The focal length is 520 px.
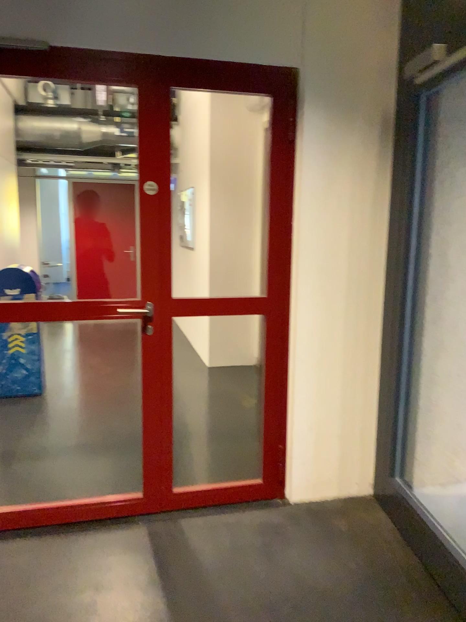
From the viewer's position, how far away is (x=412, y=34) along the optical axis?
7.31ft

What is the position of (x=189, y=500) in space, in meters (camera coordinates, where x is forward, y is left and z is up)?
(2.64, 0.23, -0.98)

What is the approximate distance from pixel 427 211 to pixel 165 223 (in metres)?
1.32

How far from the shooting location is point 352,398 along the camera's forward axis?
2.74m

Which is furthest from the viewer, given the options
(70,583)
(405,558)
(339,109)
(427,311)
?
(427,311)

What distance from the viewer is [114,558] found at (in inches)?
88.4

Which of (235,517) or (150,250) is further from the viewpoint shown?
(235,517)

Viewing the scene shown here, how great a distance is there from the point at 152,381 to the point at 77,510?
72cm

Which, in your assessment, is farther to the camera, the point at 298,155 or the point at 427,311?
the point at 427,311

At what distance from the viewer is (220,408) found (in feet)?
12.6

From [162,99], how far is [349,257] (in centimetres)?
117

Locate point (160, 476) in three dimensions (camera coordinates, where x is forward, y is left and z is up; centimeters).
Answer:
(259, 37, -84)

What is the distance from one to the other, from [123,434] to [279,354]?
4.82 feet

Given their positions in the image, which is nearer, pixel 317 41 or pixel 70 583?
pixel 70 583

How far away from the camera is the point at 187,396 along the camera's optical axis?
13.0 ft

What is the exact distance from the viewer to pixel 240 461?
11.1ft

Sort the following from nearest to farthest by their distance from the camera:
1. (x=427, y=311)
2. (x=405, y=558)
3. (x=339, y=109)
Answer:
(x=405, y=558), (x=339, y=109), (x=427, y=311)

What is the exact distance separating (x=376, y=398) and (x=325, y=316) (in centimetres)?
54

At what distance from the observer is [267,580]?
2123 mm

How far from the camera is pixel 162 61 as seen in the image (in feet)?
7.50

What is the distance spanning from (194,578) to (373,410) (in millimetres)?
1255

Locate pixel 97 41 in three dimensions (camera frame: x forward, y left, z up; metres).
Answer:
(2.20, 0.58, 1.14)

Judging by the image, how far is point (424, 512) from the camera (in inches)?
89.2
